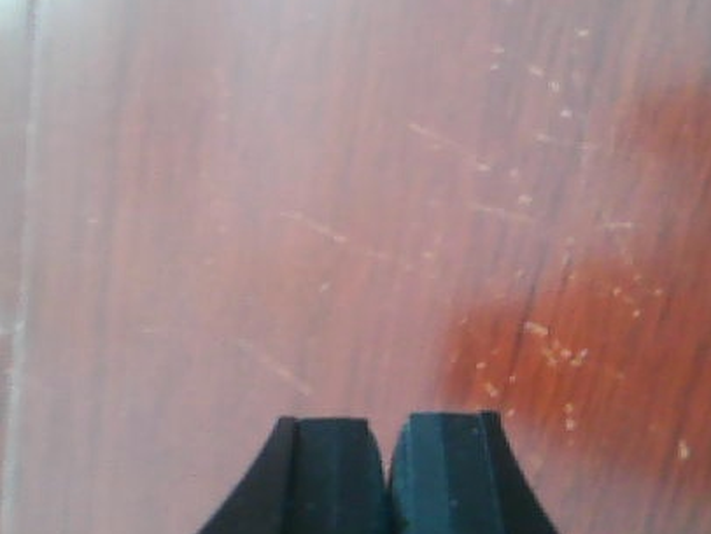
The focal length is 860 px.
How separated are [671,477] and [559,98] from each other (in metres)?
0.074

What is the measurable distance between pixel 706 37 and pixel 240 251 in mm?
101

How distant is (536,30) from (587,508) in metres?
0.093

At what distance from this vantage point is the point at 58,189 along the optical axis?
0.201 meters

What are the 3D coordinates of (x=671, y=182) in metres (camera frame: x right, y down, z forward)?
(0.057, -0.015, 0.155)

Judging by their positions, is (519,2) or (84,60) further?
(84,60)

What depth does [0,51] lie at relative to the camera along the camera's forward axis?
0.198 m

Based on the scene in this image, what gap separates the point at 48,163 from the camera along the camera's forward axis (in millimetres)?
201

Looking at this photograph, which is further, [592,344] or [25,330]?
[25,330]

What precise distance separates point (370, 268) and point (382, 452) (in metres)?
0.039

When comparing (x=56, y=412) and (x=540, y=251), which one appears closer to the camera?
(x=540, y=251)

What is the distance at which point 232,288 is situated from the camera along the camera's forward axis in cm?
19.0

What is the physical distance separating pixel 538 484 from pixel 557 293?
0.129ft

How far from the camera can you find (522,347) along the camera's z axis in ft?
0.556

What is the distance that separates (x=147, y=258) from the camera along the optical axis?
197 millimetres

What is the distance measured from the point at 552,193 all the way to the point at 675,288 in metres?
0.028

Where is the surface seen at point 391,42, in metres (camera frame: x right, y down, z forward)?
(0.007, -0.044, 0.168)

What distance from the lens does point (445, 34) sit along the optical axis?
16.3 centimetres

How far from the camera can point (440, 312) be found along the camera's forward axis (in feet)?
0.573

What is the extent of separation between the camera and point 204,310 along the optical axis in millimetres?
194

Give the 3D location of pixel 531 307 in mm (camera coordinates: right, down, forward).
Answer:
(34, 8, 168)
